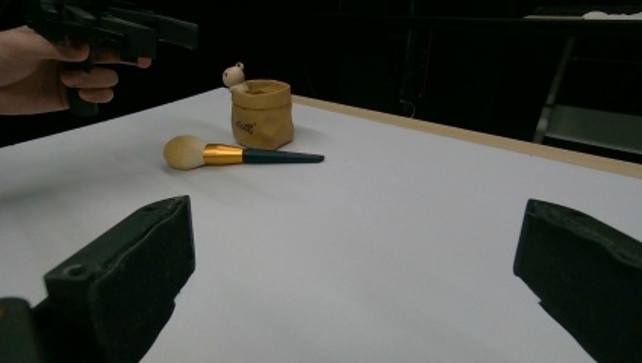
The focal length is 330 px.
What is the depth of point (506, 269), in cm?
24.2
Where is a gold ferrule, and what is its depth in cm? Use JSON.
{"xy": [221, 155], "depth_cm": 39.7}
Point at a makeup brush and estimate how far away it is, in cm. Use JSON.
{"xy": [190, 153], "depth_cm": 38.7}
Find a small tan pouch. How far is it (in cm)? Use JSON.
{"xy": [261, 103], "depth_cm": 40.1}
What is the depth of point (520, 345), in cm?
19.1
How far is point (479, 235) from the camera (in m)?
0.276
